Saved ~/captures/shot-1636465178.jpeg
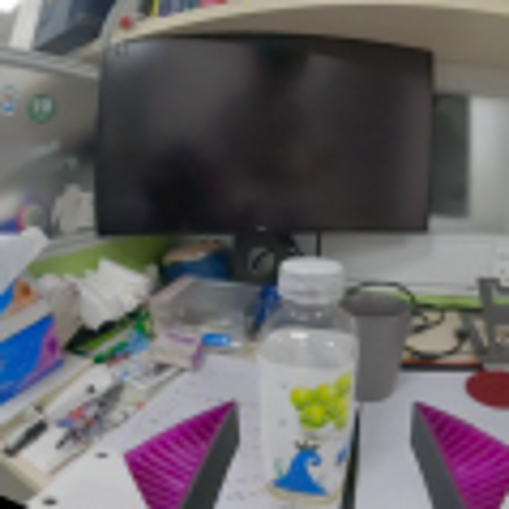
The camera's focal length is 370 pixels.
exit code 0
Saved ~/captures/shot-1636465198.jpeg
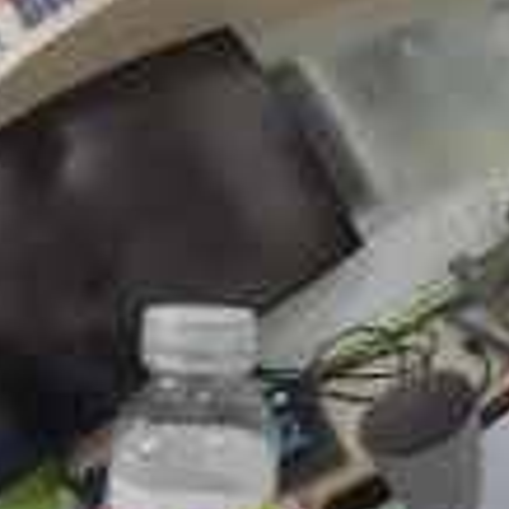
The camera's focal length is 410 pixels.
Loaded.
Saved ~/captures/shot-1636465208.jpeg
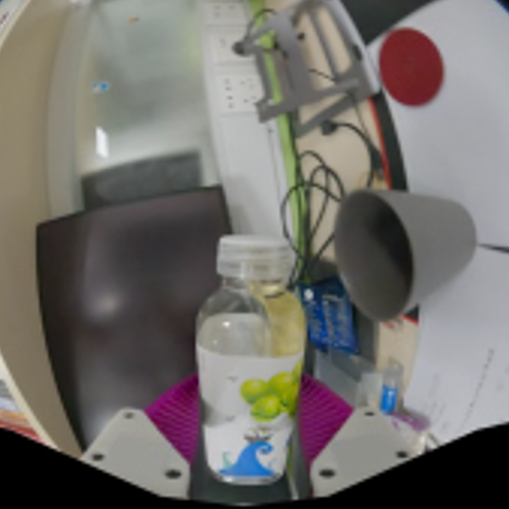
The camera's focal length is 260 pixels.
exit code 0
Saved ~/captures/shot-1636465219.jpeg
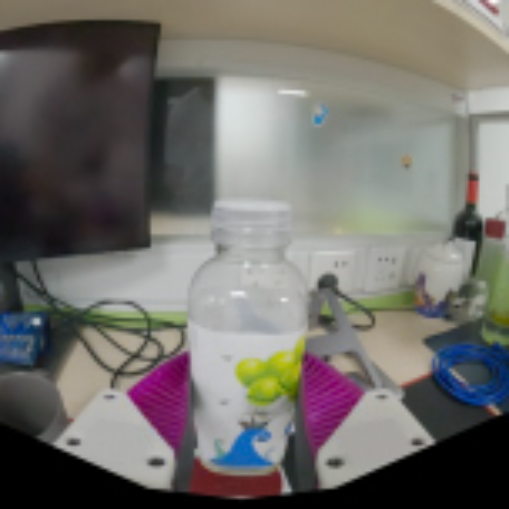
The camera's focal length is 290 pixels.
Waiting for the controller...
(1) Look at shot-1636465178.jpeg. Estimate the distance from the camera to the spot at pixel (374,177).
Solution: I'd estimate 558 millimeters.
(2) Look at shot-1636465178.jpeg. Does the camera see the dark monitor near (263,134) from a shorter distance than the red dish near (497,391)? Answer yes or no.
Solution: no
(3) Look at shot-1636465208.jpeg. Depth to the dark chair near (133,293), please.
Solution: The camera is 330 millimeters from the dark chair near (133,293).
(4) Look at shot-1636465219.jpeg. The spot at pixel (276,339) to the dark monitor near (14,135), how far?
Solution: That's roughly 374 millimeters.
